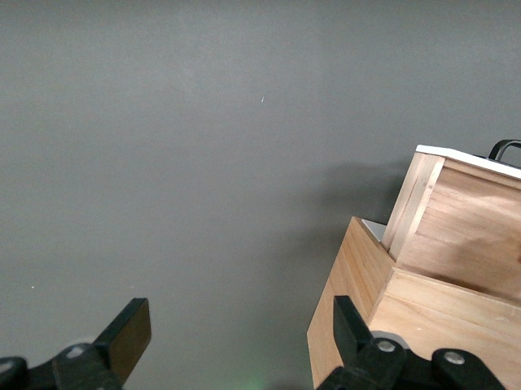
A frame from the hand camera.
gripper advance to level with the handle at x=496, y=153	21.0 cm
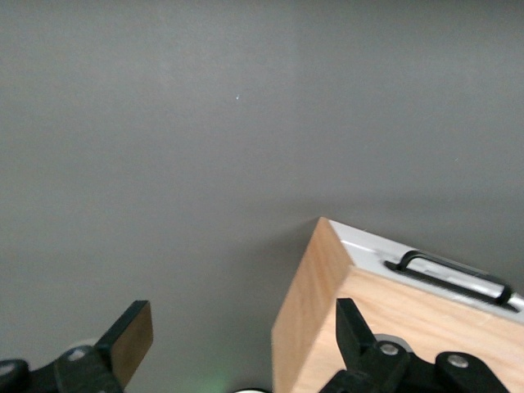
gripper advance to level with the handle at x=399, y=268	26.2 cm
